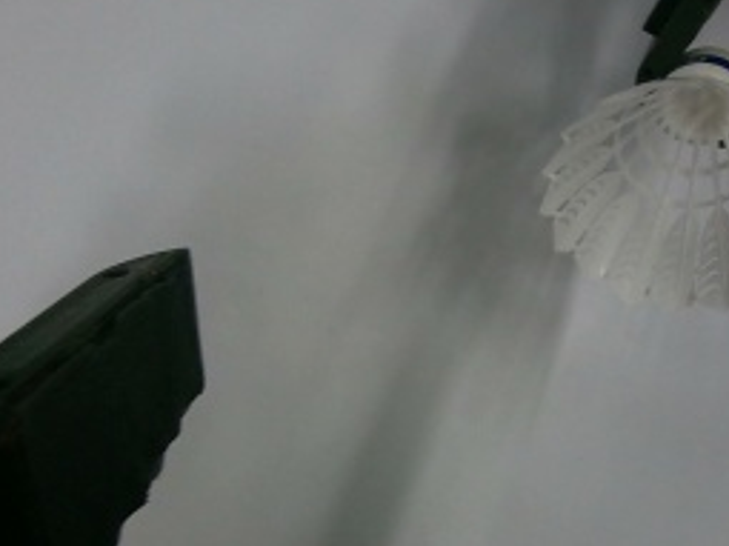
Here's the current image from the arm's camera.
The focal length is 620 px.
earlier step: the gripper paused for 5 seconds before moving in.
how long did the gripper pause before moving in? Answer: 5 seconds
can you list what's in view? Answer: there's a shuttlecock, two dark gripper parts and a plain pale surface with shadows on it.
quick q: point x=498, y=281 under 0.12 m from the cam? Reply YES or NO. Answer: NO
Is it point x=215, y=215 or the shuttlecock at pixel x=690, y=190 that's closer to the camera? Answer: the shuttlecock at pixel x=690, y=190
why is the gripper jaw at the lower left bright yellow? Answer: it isn't yellow, it's a dark, nearly black green.
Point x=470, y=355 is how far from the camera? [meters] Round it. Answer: 0.21 m
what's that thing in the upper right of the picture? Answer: it's a white shuttlecock, partly cut off by the edge of the photo.
